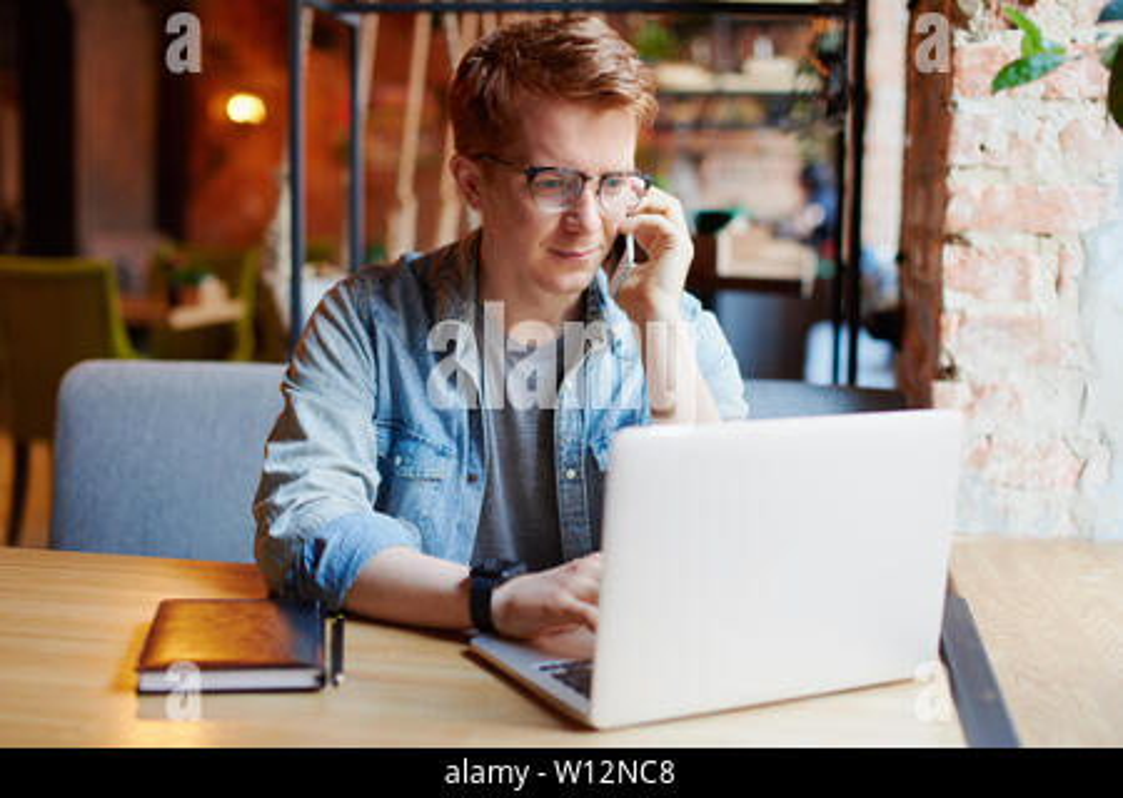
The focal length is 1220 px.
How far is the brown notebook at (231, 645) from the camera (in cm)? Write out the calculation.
Edge pixels: (141, 646), (325, 644)
Real size parallel to the image plane ≈ 14.5 cm
Size in pixels = √((325 − 141)² + (646 − 644)²) = 184 px
Distance = focal length × real size ÷ size in pixels = 1220 × 14.5 ÷ 184 = 96.1 cm
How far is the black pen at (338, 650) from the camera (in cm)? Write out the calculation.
Edge pixels: (338, 614), (336, 686)
Real size parallel to the image plane ≈ 5.8 cm
Size in pixels = √((338 − 336)² + (686 − 614)²) = 72 px
Distance = focal length × real size ÷ size in pixels = 1220 × 5.8 ÷ 72 = 98.3 cm
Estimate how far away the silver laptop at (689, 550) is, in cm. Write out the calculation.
Edge pixels: (471, 639), (944, 608)
Real size parallel to the image plane ≈ 33.1 cm
Size in pixels = √((944 − 471)² + (639 − 608)²) = 474 px
Distance = focal length × real size ÷ size in pixels = 1220 × 33.1 ÷ 474 = 85.2 cm
